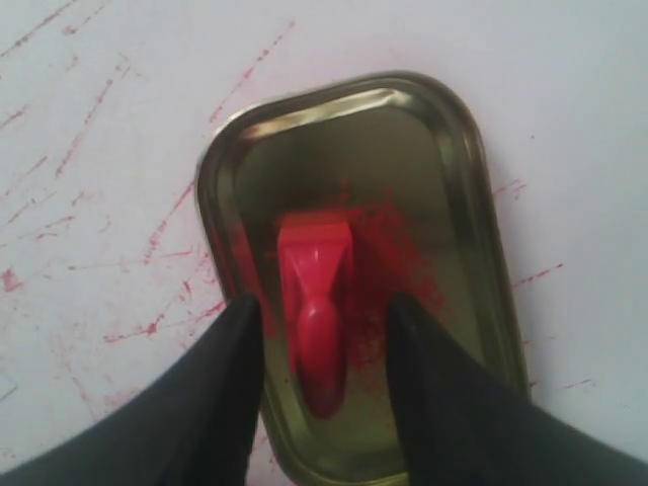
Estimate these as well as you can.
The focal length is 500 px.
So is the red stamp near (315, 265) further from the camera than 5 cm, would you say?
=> yes
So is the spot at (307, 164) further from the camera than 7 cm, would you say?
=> yes
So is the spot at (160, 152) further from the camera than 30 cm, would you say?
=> no
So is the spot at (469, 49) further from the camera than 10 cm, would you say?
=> yes
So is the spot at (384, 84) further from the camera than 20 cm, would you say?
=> no
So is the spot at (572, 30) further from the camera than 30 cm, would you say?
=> no
